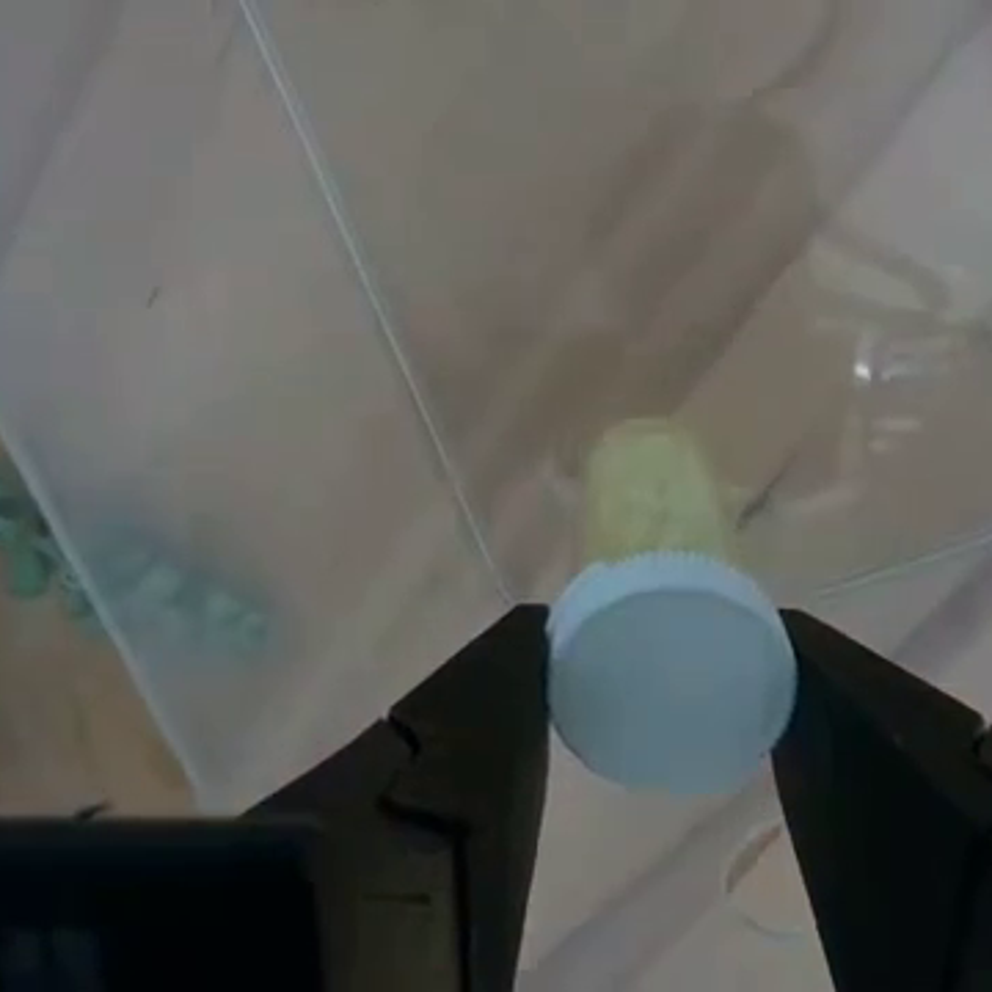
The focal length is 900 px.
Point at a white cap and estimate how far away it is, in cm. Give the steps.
Pixel: (670, 643)
Endpoints: (549, 672), (794, 672)
Size in pixels = 794 - 549 = 245 px
Actual size ≈ 2.5 cm
Distance = focal length · actual size / size in pixels = 900 · 2.5 / 245 = 9.2 cm
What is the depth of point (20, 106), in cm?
14.9
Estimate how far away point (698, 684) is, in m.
0.09
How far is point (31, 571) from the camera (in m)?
0.16
